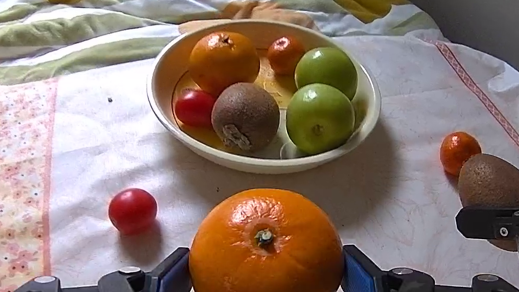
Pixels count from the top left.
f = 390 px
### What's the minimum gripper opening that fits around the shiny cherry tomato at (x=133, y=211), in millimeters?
The estimated width of the shiny cherry tomato at (x=133, y=211) is 34 millimeters.

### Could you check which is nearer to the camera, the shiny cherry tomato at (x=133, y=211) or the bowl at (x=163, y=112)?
Of the shiny cherry tomato at (x=133, y=211) and the bowl at (x=163, y=112), the lower depth value goes to the shiny cherry tomato.

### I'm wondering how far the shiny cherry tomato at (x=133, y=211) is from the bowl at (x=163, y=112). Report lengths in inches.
The vector from the bowl at (x=163, y=112) to the shiny cherry tomato at (x=133, y=211) has a length of 3.4 inches.

